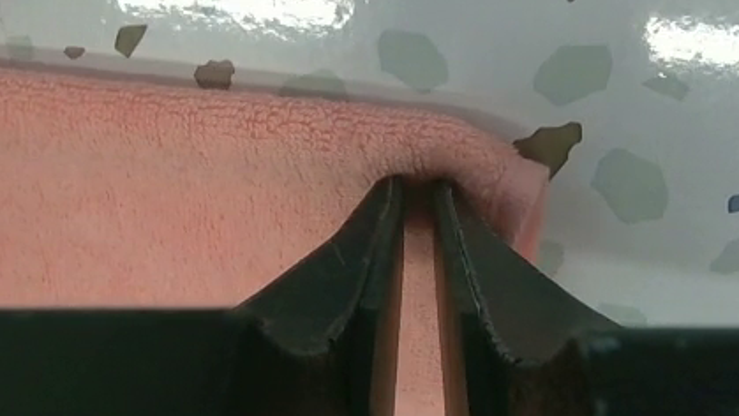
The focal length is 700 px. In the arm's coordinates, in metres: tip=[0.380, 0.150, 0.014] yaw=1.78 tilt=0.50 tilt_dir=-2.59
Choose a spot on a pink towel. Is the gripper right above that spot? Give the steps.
Pink towel: pixel (4, 185)
Going straight down, the gripper lands at: (416, 196)
Gap right in the image ~ -0.105 m
Gap up in the image ~ -0.009 m
Image right, in the arm's axes = (cos(yaw), sin(yaw)) = (cos(1.78), sin(1.78)) = (-0.208, 0.978)
Image up, in the arm's axes = (-sin(yaw), cos(yaw)) = (-0.978, -0.208)
Move = gap right * image right + gap up * image up = -0.105 * (-0.208, 0.978) + (-0.009) * (-0.978, -0.208) = (0.031, -0.101) m
Target = tip + move = (0.380, 0.150) + (0.031, -0.101) = (0.411, 0.049) m
Length of the move = sqrt(0.031**2 + (-0.101)**2) = 0.106 m
Lined up (within 0.02 m)? 0.106 >= 0.02, so no
